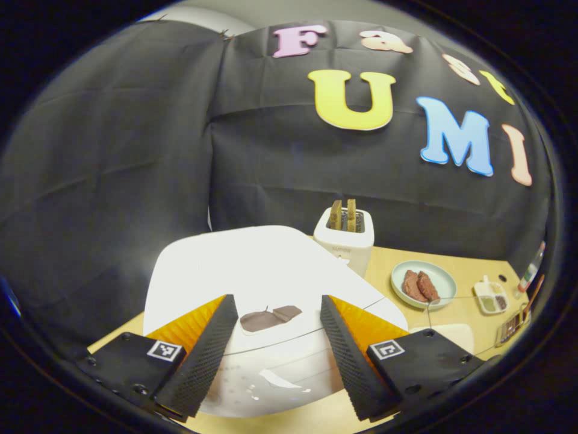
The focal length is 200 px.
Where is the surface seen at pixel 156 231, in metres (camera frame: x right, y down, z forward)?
(-0.457, 0.054, 0.549)

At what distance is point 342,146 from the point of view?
586mm

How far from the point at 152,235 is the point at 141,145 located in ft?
1.153

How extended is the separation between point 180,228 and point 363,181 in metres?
0.682

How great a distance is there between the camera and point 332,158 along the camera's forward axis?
2.010 ft

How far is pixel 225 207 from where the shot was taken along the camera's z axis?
0.827m

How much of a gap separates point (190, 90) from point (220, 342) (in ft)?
2.803

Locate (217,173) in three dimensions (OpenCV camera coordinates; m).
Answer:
(-0.315, -0.217, 0.786)

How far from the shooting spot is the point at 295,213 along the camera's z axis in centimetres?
72.2

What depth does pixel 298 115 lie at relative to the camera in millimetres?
598

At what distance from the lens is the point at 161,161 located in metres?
0.522

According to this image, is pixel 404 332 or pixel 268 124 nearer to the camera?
pixel 404 332

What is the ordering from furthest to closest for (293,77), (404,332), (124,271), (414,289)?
(293,77), (124,271), (414,289), (404,332)

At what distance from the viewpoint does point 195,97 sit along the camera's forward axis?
55.5cm

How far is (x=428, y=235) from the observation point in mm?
562

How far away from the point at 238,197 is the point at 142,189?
15.58 inches

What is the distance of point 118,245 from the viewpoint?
1.387 ft

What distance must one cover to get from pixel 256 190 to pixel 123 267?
602 mm

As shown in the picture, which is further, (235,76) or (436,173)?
(235,76)

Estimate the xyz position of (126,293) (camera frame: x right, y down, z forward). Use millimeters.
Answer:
(-563, 306, 441)

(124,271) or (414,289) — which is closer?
(414,289)

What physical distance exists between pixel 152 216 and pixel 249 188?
1.304 ft

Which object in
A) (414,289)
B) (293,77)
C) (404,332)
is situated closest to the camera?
(404,332)
